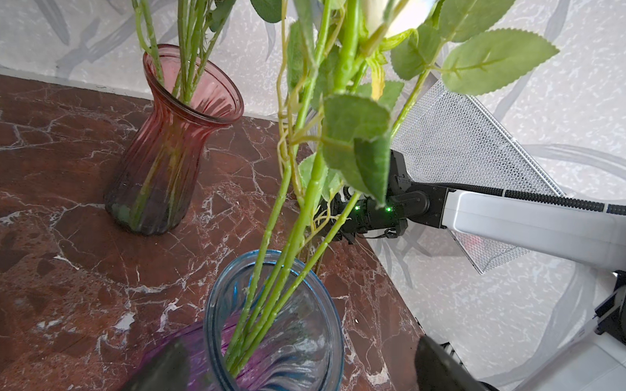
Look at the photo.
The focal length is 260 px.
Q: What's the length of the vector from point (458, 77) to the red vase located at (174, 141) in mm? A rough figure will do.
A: 262 millimeters
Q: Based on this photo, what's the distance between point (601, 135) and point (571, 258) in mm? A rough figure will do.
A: 346 millimeters
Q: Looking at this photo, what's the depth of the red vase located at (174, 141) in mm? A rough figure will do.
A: 277 millimeters
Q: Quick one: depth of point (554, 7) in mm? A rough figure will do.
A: 535 millimeters
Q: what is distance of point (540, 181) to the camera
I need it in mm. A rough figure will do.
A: 535 millimeters
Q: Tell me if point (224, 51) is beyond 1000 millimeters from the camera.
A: no
